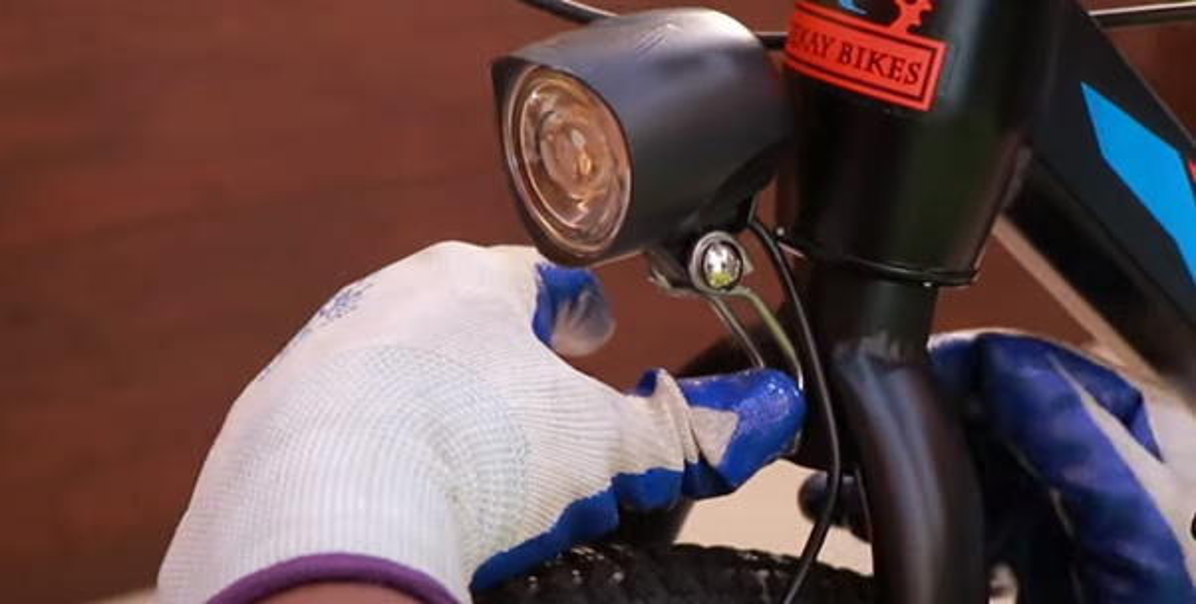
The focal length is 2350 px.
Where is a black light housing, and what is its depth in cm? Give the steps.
Pixel: (638, 132)
Edges: (511, 175), (777, 84)
Apparent span = sqrt((777 - 511)**2 + (175 - 84)**2) = 281 px
Actual span ~ 7.2 cm
Distance = focal length * actual span / apparent span = 2350 * 7.2 / 281 = 60.2 cm
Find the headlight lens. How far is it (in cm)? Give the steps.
Pixel: (567, 159)
Edges: (533, 68), (600, 253)
Apparent span = sqrt((600 - 533)**2 + (253 - 68)**2) = 197 px
Actual span ~ 5.1 cm
Distance = focal length * actual span / apparent span = 2350 * 5.1 / 197 = 60.8 cm
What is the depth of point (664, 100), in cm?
58.5
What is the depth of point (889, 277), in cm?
62.6
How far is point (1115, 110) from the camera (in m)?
0.64
